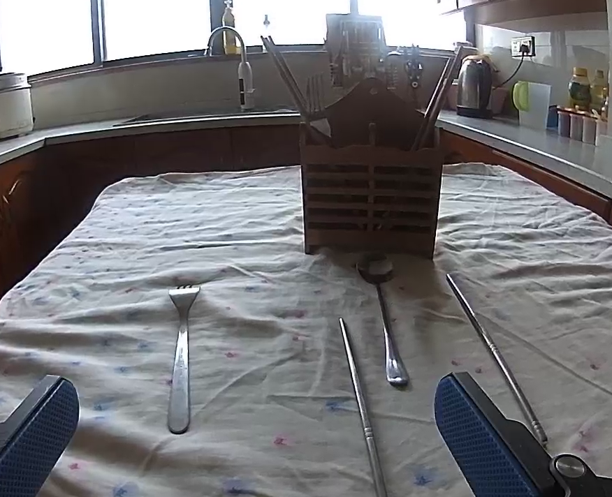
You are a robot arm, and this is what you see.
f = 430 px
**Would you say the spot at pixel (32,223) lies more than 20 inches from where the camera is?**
yes

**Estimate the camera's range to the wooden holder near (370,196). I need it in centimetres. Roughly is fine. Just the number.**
44

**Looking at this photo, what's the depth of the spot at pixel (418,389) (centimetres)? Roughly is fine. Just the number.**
26

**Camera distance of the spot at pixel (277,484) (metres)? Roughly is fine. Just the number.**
0.19

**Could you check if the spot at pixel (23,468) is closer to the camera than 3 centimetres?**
no

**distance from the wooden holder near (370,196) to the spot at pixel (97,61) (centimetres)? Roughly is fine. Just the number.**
208

